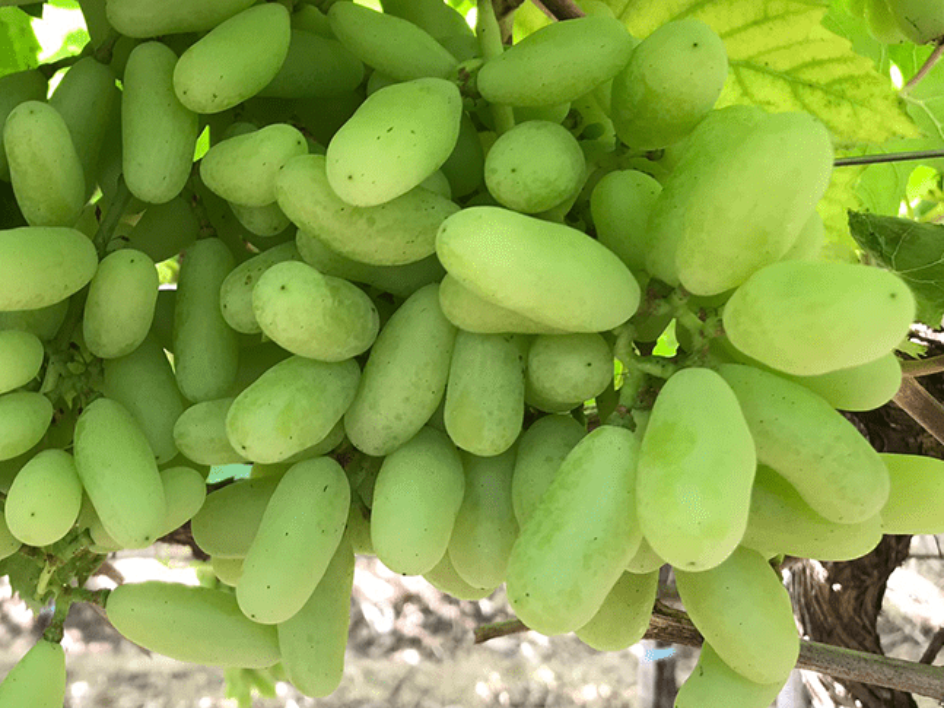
To grasp the green grape seen at (577, 535), the gripper must open about 0.6 inches.
The actual length of the green grape seen at (577, 535) is close to 1.2 inches.
The green grape seen at (577, 535) is at a depth of 10.0 inches.
